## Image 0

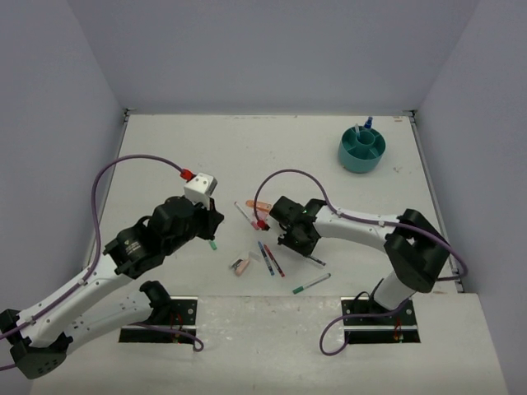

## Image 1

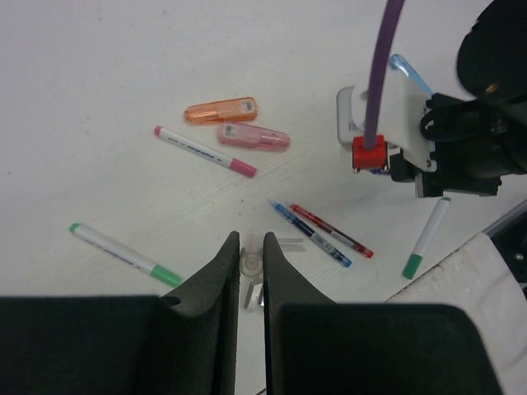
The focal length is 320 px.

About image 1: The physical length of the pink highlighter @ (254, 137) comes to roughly 9 centimeters.
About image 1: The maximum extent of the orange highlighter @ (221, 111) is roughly 8 centimeters.
